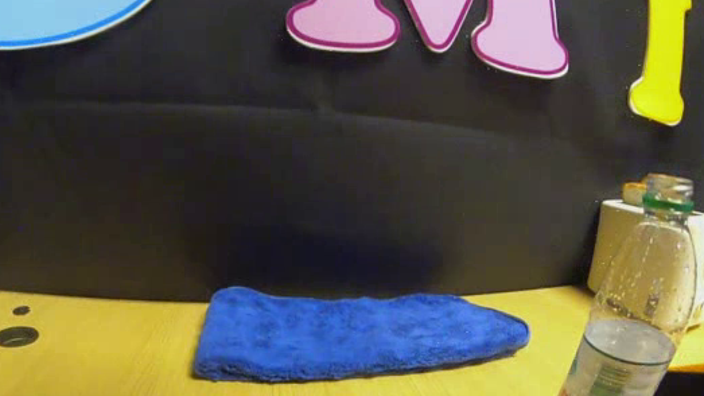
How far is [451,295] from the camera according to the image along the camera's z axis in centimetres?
52.3

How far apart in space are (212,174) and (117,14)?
0.216m

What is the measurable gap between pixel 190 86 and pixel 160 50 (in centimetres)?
5.3

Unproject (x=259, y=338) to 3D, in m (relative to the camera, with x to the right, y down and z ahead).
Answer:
(-0.089, 0.164, 0.408)

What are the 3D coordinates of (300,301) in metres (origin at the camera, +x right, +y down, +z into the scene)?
(-0.059, 0.143, 0.507)

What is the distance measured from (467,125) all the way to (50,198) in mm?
488

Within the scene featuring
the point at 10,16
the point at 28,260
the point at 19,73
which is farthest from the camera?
the point at 28,260

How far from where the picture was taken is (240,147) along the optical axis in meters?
0.424

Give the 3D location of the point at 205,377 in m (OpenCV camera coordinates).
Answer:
(-0.128, 0.193, 0.350)

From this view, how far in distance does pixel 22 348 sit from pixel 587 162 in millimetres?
754

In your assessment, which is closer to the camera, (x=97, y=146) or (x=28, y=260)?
(x=97, y=146)

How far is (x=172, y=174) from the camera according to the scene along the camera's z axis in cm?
41.7

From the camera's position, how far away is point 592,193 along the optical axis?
1.844 ft

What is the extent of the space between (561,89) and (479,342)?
35.5 centimetres

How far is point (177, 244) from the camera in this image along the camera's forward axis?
1.496 ft

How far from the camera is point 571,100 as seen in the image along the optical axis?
0.496m

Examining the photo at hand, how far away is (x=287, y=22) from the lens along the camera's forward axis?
393 mm

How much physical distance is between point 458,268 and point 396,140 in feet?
0.712

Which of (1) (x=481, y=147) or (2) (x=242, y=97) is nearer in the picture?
(2) (x=242, y=97)

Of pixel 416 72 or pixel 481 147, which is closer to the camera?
pixel 416 72

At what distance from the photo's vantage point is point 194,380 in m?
0.343

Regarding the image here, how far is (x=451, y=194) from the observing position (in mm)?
504

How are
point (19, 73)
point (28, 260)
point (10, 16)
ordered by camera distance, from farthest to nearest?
1. point (28, 260)
2. point (19, 73)
3. point (10, 16)
